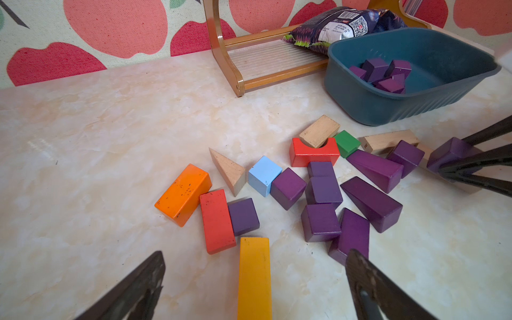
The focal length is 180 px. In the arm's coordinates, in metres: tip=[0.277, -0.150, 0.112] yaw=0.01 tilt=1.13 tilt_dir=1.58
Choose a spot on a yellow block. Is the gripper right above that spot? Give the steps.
Yellow block: at (255, 288)
Where the gripper would land: (253, 277)
Error right in the image ≈ 0.001 m
Error up in the image ≈ -0.008 m
Image right, in the arm's axes = (cos(yaw), sin(yaw)) = (cos(0.01), sin(0.01)) = (1.000, 0.010)
Image up, in the arm's axes = (-sin(yaw), cos(yaw)) = (-0.010, 1.000)
Move = error right × image right + error up × image up = 0.001 × (1.000, 0.010) + (-0.008) × (-0.010, 1.000) = (0.001, -0.008) m
Goal = tip + move = (0.277, -0.150) + (0.001, -0.008) = (0.278, -0.158) m
Distance to move = √(0.001² + (-0.008)²) = 0.008 m
Lined up (within 0.02 m)? 0.008 < 0.02, so yes
